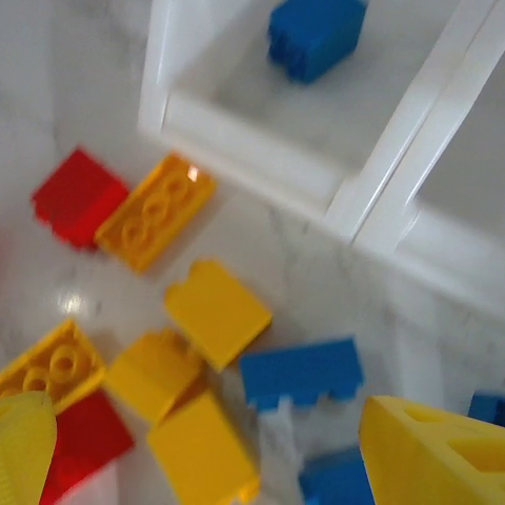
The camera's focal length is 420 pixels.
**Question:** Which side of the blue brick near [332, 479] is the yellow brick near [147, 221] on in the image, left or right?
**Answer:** left

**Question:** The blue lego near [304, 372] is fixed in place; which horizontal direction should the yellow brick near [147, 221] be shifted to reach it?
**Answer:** right

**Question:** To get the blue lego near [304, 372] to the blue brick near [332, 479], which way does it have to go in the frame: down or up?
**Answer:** down

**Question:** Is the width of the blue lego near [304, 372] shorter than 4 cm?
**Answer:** Yes

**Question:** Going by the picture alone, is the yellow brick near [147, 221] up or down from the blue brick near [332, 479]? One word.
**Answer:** up

